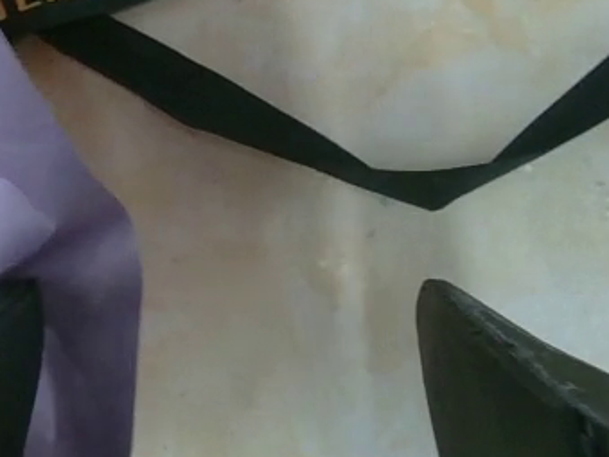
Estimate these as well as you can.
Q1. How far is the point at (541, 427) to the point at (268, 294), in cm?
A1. 11.6 centimeters

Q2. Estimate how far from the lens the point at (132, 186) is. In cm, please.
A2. 21.0 centimeters

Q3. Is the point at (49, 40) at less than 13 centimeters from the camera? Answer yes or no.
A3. no

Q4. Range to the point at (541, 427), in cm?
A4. 9.2 centimeters

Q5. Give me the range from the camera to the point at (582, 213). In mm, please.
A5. 189 millimeters

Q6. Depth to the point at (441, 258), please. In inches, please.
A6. 7.7 inches

